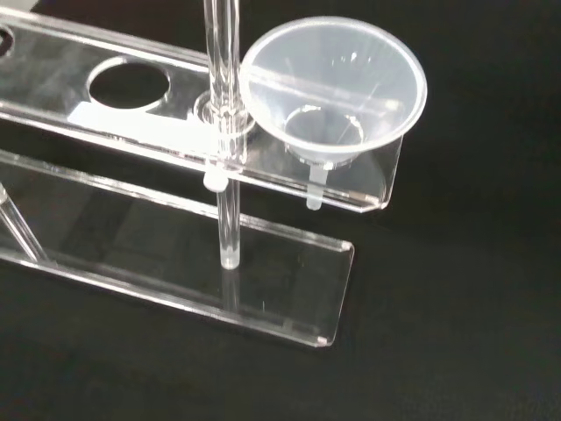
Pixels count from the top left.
**Question:** Is distance camera to the spot at (192, 227) smaller than 95 centimeters? Format: JSON
**Answer:** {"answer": true}

**Question:** Along the viewing direction, how far away is the spot at (326, 300) in cm? Format: JSON
**Answer:** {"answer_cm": 43}

**Question:** Who's closer to the camera, the spot at (472, 172) or the spot at (105, 381)? Format: JSON
**Answer:** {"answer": "spot at (105, 381)"}

**Question:** Can you tell if the spot at (322, 249) is closer to the camera than the spot at (152, 405)? Format: JSON
**Answer:** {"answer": false}

**Question:** distance from camera to the spot at (401, 320) in cm? Format: JSON
**Answer:** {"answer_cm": 43}

